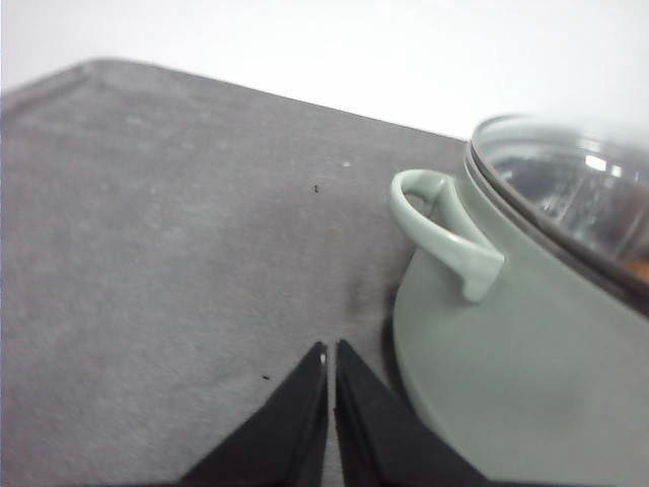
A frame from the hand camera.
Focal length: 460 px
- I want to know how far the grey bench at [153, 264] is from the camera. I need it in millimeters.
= 323
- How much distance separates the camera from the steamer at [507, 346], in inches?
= 7.4
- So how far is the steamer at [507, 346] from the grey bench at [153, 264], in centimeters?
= 24.1
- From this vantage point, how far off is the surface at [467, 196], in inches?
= 8.3
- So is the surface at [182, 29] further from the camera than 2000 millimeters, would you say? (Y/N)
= N
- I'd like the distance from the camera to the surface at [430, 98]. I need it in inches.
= 27.9
